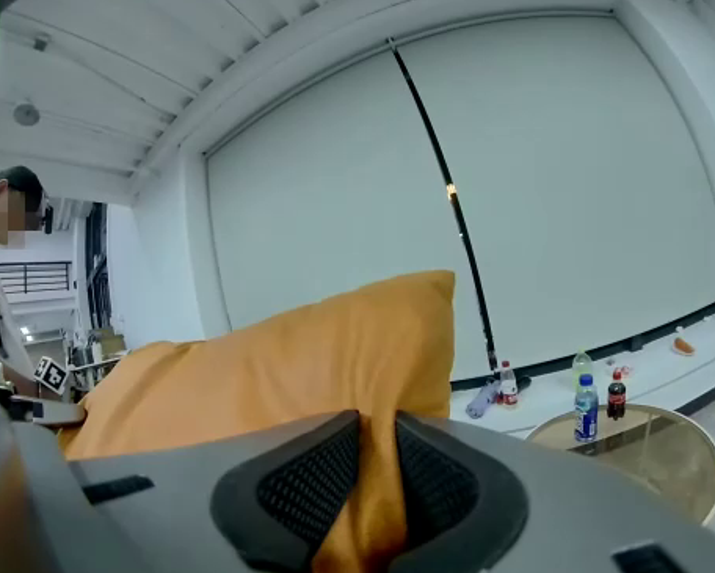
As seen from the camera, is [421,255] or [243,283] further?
[243,283]

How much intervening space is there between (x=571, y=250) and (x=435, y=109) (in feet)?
3.343

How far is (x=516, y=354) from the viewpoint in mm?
998

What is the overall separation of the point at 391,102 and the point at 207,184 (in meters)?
1.594

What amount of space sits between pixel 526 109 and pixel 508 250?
78.4 cm

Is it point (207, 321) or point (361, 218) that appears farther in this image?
point (207, 321)

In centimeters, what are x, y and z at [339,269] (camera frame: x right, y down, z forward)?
(-10.3, -9.8, 135.0)

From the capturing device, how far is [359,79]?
123.7 centimetres

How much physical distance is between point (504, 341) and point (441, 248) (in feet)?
1.834

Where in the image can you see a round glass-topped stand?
(654, 465)

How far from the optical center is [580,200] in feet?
2.753

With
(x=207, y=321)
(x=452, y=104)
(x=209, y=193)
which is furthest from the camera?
(x=209, y=193)

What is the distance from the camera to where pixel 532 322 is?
96.5cm

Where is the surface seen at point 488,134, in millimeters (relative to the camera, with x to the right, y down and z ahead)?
(654, -786, 992)

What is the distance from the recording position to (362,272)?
4.252 ft

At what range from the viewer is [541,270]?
940 mm

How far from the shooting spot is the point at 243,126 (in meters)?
1.585

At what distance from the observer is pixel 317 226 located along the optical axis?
54.67 inches
